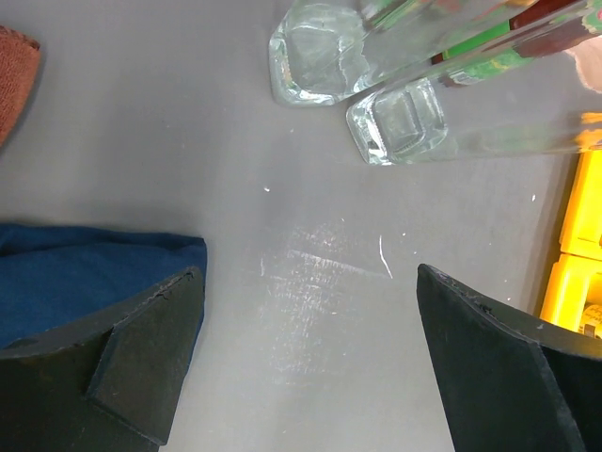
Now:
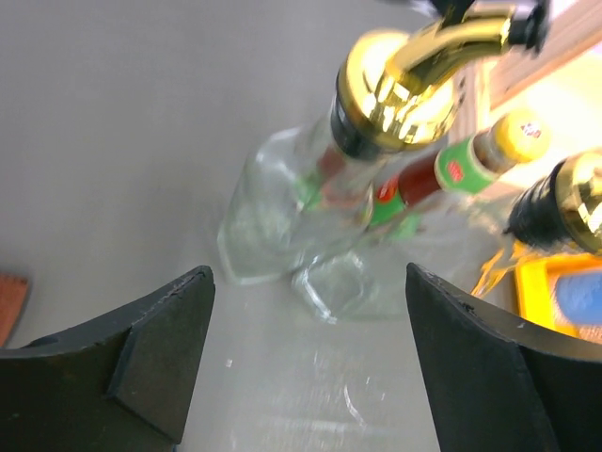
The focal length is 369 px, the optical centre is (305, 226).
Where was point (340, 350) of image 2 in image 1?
[382, 200]
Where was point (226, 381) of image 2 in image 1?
[261, 208]
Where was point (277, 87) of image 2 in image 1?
out of view
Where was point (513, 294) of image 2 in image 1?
[570, 179]
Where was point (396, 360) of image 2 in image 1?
[436, 221]
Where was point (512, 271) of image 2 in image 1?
[578, 155]
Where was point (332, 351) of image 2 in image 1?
[375, 199]
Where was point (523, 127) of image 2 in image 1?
out of view
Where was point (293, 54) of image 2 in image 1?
out of view
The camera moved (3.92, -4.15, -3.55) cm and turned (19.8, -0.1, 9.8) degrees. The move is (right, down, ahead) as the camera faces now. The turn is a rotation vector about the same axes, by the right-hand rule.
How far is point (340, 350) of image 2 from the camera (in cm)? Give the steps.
Same point in image 1: (382, 200)
Lens distortion: small
Without the rotation = (382, 200) rotated by (-19.8, 0.1, -9.8) degrees = (390, 316)
Disparity in x = 390 − 340 = 50 px
Pixels from centre = 390 − 305 = 85 px
Depth = (focal length × move right − pixels from centre × move ahead) ÷ disparity = (369 × 3.92 − 85 × (-3.55)) ÷ 50 = (1446.48 − (-301.75)) ÷ 50 = 1748.23 ÷ 50 = 35.0 cm
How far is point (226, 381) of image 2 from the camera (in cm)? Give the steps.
Same point in image 1: (261, 208)
Lens distortion: small
Without the rotation = (261, 208) rotated by (-19.8, 0.1, -9.8) degrees = (268, 347)
Disparity in x = 268 − 226 = 42 px
Pixels from centre = 268 − 305 = -37 px
Depth = (focal length × move right − pixels from centre × move ahead) ÷ disparity = (369 × 3.92 − (-37) × (-3.55)) ÷ 42 = (1446.48 − 131.35) ÷ 42 = 1315.13 ÷ 42 = 31.3 cm
